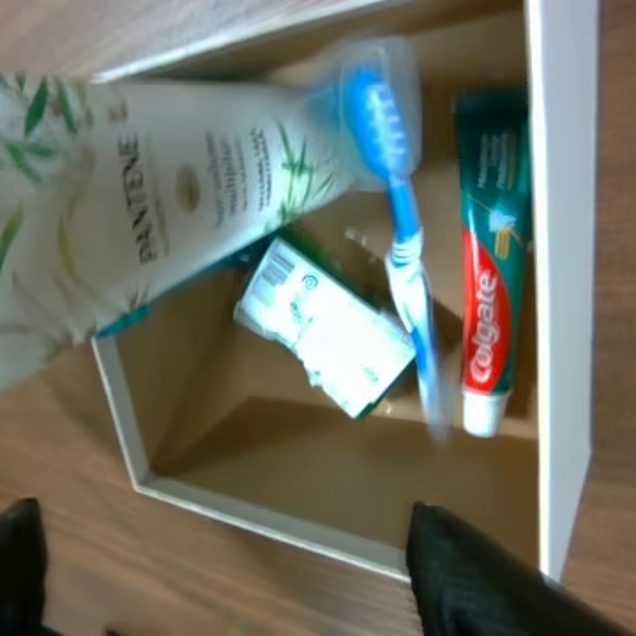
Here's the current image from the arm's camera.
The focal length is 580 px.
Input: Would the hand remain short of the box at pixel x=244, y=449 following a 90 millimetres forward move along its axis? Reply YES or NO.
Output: YES
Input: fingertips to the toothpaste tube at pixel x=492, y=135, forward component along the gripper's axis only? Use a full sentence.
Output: Projected onto the approach axis, the distance from the fingertips to the toothpaste tube at pixel x=492, y=135 comes to 15.7 centimetres.
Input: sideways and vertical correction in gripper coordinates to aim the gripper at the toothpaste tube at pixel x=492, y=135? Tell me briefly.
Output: Shift 9.5 centimetres right and 4.4 centimetres up.
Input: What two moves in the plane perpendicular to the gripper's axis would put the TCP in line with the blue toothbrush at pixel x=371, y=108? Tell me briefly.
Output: Move 4.5 centimetres right and 5.4 centimetres up.
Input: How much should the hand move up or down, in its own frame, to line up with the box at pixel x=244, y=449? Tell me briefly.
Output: Go 11.6 centimetres down.
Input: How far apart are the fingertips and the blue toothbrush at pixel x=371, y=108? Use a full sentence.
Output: The separation between the fingertips and the blue toothbrush at pixel x=371, y=108 measures 15.9 centimetres.
